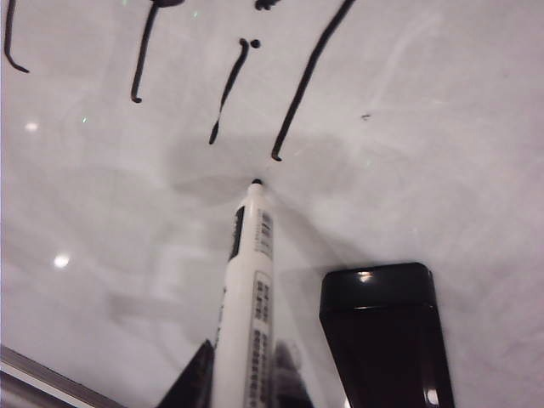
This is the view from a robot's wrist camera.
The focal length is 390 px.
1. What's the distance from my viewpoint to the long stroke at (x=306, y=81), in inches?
Around 5.7 in.
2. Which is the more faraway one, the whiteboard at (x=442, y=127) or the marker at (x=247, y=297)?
Farther: the whiteboard
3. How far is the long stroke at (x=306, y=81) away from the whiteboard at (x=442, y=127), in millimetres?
53 mm or so.
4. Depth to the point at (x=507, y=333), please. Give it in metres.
Approximately 0.181 m.
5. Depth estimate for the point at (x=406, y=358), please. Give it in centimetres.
Close to 17.0 cm.
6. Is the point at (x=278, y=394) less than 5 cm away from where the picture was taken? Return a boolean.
false
